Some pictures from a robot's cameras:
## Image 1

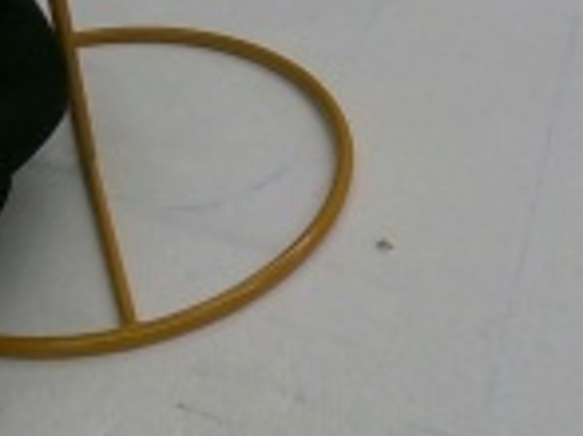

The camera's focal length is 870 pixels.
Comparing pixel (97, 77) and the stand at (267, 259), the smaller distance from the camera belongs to the stand at (267, 259).
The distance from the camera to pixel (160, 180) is twenty-six centimetres.
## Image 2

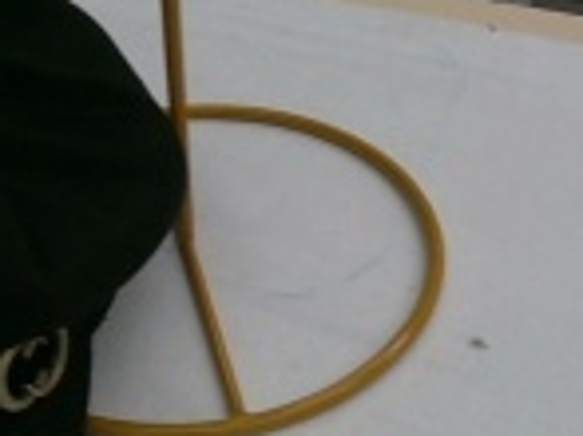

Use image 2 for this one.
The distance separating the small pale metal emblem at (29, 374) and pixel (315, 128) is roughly seventeen centimetres.
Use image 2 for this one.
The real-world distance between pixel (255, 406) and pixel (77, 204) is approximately seven centimetres.
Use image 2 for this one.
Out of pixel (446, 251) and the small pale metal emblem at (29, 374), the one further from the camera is pixel (446, 251).
